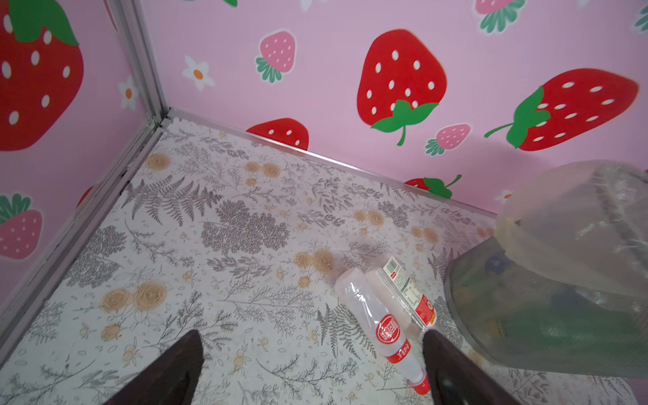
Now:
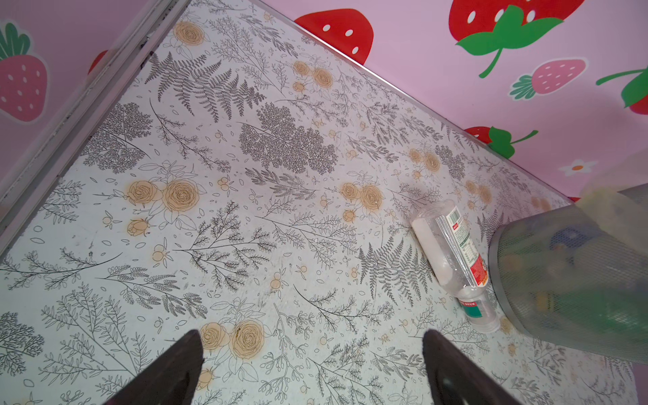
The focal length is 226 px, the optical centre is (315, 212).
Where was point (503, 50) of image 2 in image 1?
[406, 126]
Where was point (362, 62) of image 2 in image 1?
[305, 149]
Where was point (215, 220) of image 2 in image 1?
[180, 311]
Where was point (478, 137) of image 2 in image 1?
[417, 186]
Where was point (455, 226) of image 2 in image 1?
[393, 275]
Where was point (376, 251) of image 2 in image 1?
[334, 309]
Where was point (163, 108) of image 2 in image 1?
[136, 224]
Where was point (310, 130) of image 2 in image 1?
[263, 214]
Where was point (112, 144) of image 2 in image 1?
[92, 263]
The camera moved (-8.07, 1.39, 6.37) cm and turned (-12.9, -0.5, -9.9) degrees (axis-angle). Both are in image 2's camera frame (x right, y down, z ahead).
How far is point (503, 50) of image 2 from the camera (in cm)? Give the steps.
Same point in image 1: (406, 126)
Lens distortion: small, but non-square pixels can throw off triangulation
Estimated depth ~ 39.4 cm
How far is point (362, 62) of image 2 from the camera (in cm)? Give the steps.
Same point in image 1: (305, 149)
Lens distortion: small, but non-square pixels can throw off triangulation
Estimated depth ~ 47.3 cm
